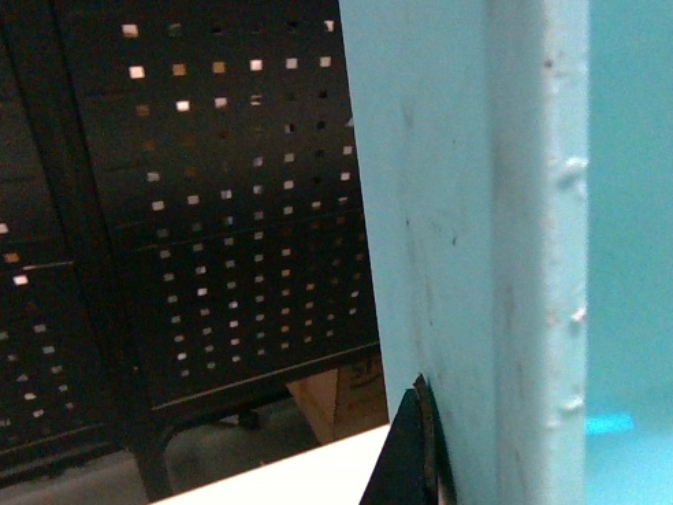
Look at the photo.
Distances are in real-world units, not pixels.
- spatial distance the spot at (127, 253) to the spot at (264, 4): 11.7 inches
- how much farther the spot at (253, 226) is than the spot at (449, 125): 24.1 inches
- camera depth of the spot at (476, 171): 2.4 inches
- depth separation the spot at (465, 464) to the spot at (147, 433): 24.0 inches
